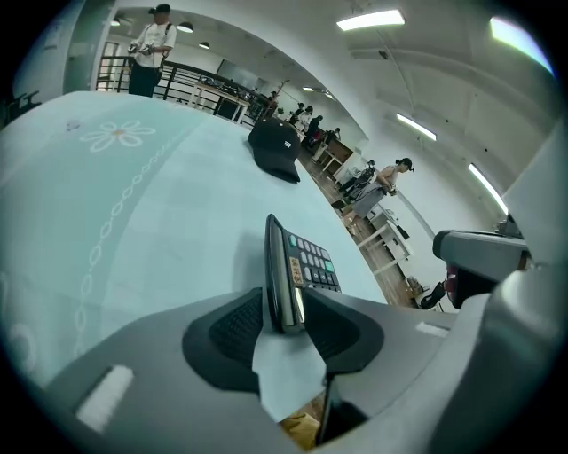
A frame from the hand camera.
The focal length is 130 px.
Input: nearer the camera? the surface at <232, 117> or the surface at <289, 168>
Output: The surface at <289, 168>
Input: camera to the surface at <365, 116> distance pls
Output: 313.4 centimetres
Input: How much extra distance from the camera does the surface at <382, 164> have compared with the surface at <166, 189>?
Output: 349.5 centimetres
